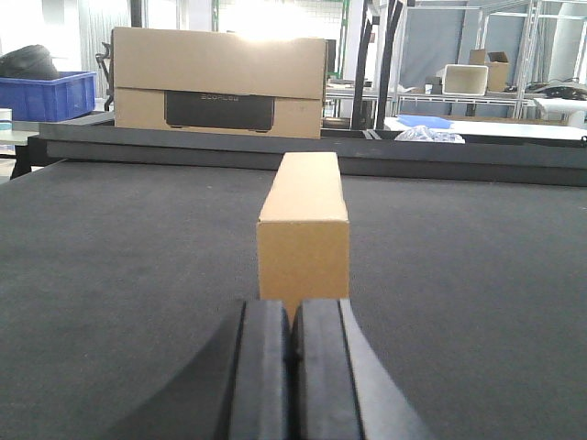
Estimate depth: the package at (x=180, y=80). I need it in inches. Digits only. 39.7
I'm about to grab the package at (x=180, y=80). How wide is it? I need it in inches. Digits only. 8.5
